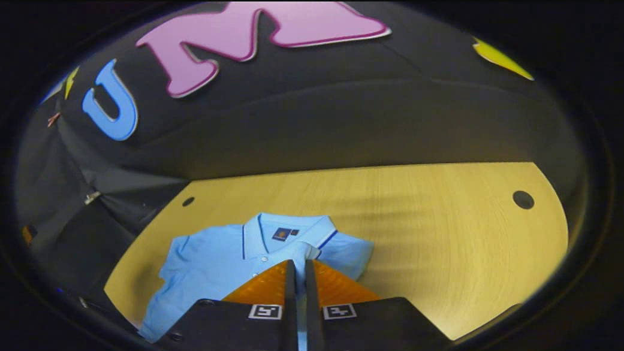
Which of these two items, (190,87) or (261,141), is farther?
(261,141)

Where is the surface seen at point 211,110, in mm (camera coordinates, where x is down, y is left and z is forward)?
(-153, 191, 291)

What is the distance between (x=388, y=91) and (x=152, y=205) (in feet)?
2.81

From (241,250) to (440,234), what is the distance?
0.35 metres

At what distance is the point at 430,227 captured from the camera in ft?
0.78

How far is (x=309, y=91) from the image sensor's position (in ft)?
0.86

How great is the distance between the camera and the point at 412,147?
0.35 m

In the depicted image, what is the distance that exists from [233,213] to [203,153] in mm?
200

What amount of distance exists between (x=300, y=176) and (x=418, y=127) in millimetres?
317

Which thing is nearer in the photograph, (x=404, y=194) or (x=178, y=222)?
(x=404, y=194)

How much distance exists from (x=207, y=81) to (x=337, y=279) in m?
0.36

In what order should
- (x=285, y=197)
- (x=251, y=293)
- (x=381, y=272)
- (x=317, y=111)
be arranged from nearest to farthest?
(x=251, y=293) → (x=381, y=272) → (x=317, y=111) → (x=285, y=197)

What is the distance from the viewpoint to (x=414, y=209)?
282 mm

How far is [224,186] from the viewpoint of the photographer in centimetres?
53.1

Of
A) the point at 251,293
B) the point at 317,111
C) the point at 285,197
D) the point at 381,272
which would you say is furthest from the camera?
the point at 285,197

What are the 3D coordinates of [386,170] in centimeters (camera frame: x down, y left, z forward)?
(-1.8, -17.4, 39.9)

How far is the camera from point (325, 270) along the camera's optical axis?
11.6cm

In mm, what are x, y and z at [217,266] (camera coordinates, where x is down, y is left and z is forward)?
(190, 175, 263)

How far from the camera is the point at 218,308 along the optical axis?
1.95 inches

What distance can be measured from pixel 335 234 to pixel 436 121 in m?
0.31

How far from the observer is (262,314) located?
0.05 metres

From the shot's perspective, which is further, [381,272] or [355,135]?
[355,135]

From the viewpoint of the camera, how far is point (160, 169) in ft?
1.55
